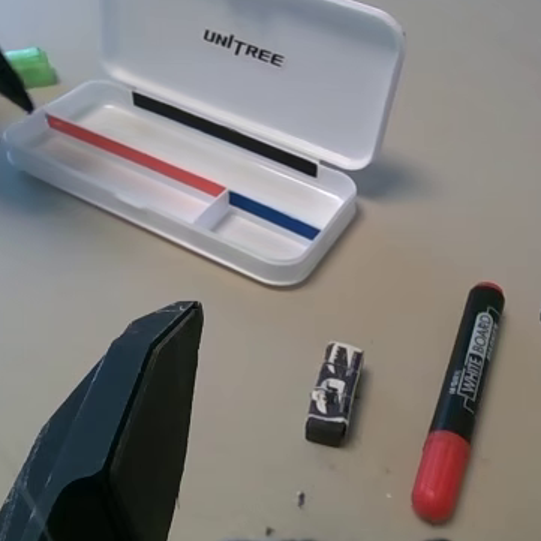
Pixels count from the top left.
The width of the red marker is 1.6 cm.
